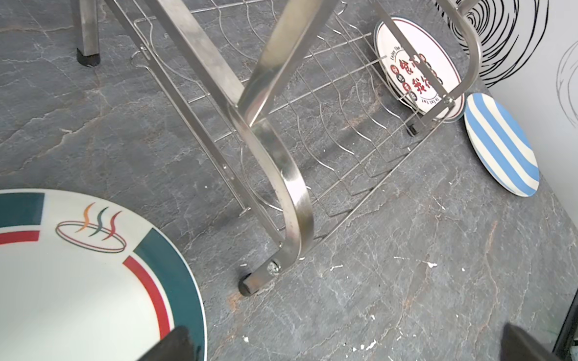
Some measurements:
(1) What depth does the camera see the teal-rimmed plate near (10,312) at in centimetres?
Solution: That's 23.3 centimetres.
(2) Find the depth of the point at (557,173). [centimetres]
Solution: 61.1 centimetres or so.
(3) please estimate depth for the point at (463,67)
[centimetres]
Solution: I'd estimate 61.1 centimetres.
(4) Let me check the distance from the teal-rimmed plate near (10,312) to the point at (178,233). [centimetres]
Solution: Approximately 9.8 centimetres.
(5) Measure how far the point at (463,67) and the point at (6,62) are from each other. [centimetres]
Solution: They're about 66.7 centimetres apart.
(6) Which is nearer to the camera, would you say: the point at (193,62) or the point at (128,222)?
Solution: Looks like the point at (193,62).
